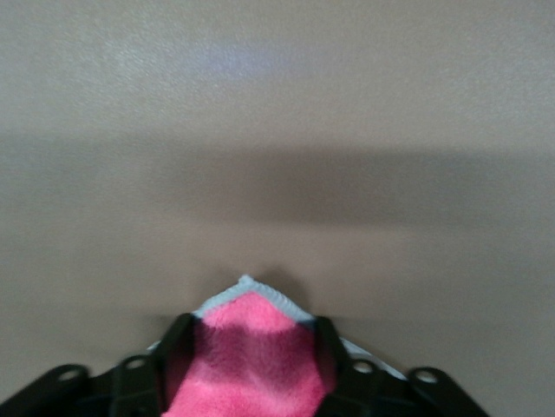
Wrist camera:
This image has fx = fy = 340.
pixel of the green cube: Not in this picture
pixel of the towel: 251,347
camera range to the point at 187,74 (cm): 12.5
the point at 11,196 depth (from camera) (cm): 13.8
